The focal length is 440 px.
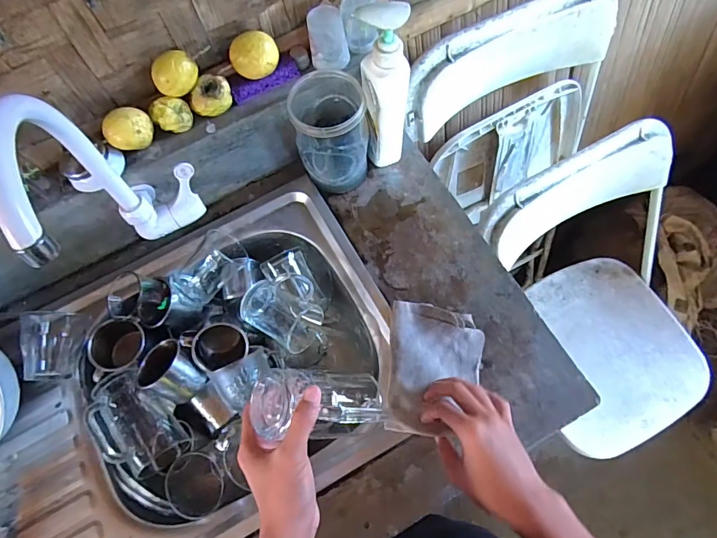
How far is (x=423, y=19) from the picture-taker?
654mm

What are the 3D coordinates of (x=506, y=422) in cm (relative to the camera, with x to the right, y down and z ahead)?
(16.4, 17.0, 48.3)

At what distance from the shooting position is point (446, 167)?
2.826 ft

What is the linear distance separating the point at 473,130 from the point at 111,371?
27.94 inches

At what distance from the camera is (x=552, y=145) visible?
37.87 inches

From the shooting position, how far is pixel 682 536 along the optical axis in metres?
1.202

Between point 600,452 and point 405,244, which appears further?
point 600,452

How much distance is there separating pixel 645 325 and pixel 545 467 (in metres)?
0.540

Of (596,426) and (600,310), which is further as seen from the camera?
(600,310)

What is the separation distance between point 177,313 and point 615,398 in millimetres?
916

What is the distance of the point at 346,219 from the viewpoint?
0.648 meters

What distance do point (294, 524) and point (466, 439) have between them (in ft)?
0.608

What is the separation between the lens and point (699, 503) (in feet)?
4.043

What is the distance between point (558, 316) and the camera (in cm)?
104.3

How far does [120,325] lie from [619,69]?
112.6 centimetres

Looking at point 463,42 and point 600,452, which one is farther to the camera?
point 600,452

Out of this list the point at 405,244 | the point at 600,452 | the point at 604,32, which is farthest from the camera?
the point at 600,452

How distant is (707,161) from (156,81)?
1.742m

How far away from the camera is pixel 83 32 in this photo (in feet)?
1.606

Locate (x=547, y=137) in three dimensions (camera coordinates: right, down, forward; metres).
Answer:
(0.404, -0.281, 0.934)

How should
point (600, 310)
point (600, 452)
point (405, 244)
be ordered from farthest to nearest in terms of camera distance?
1. point (600, 310)
2. point (600, 452)
3. point (405, 244)

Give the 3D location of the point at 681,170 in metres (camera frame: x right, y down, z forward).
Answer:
(1.122, -0.343, 1.514)

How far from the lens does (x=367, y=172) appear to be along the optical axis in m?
0.672
